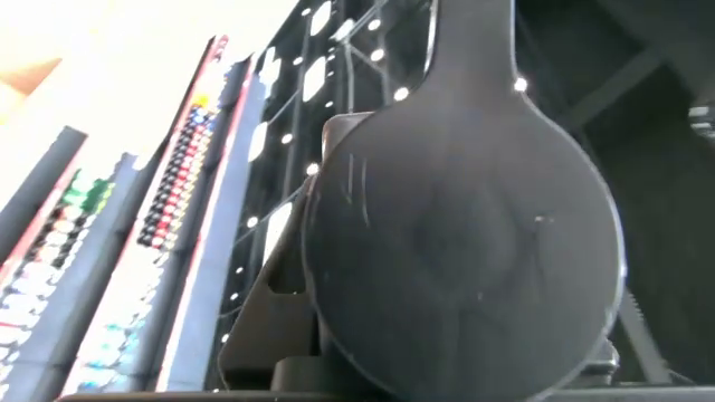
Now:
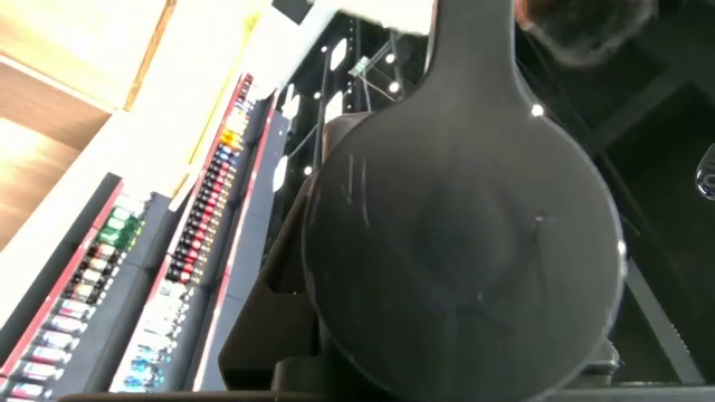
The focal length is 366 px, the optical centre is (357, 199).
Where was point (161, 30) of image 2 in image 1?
out of view
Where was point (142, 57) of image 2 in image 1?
out of view
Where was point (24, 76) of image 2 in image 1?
out of view
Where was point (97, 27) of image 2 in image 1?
out of view
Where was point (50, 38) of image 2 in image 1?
out of view
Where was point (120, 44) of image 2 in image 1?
out of view
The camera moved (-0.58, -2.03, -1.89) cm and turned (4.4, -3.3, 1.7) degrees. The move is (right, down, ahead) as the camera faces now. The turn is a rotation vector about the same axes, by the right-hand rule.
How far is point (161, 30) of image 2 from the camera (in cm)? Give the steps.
Same point in image 1: out of view, so can't triangulate
Depth by eye ≈ 62.6 cm
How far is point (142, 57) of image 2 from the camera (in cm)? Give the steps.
Same point in image 1: out of view, so can't triangulate
Depth by eye ≈ 66.0 cm
